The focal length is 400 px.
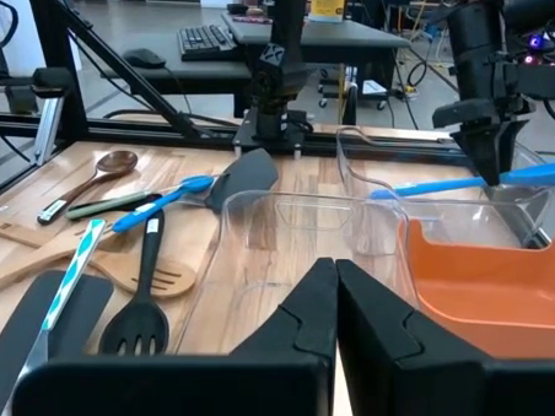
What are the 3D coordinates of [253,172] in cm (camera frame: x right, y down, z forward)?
(-3.2, -4.9, 55.5)

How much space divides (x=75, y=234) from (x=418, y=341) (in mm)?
498

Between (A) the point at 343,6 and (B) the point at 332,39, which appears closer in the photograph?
(B) the point at 332,39

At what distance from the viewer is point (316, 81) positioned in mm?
3854

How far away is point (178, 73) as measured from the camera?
3.227 feet

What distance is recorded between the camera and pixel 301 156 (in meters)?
0.730

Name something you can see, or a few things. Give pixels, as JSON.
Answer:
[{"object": "clear tub", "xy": [310, 234]}]

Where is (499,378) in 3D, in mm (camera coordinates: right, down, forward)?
(19, 15, 34)

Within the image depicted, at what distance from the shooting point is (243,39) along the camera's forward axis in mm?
1021

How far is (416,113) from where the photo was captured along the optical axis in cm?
369.6

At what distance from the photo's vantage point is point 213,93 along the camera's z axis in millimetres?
1029

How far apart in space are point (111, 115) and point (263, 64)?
0.397 metres

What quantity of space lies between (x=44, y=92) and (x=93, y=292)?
43.9cm

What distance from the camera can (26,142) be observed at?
730mm

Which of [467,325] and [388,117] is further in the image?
[388,117]

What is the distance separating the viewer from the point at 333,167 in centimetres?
69.8

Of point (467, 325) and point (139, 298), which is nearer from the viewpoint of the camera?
point (467, 325)

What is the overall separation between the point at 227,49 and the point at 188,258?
0.782 metres
